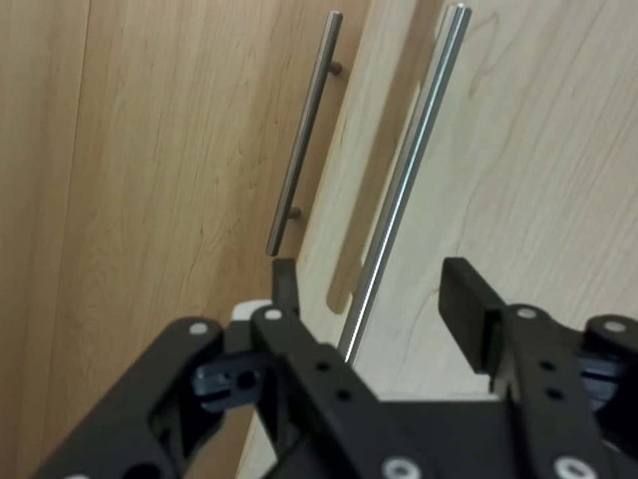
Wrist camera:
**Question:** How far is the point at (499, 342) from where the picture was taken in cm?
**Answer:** 12 centimeters

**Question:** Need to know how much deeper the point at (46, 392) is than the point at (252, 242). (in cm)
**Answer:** 20 centimeters

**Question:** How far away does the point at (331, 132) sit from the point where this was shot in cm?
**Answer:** 42 centimeters

